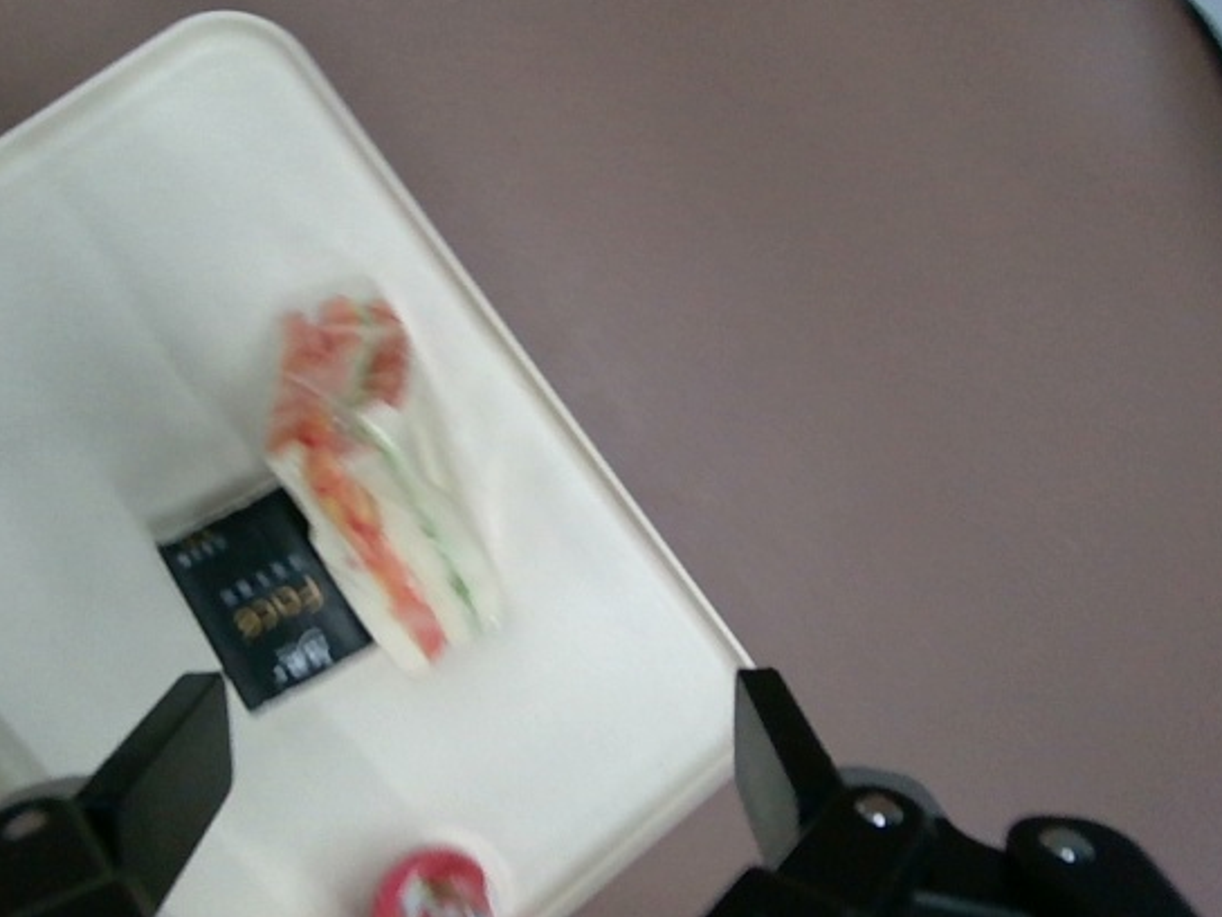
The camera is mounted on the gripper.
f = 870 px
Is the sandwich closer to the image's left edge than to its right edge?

Yes.

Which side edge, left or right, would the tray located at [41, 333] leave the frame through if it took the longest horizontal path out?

Right.

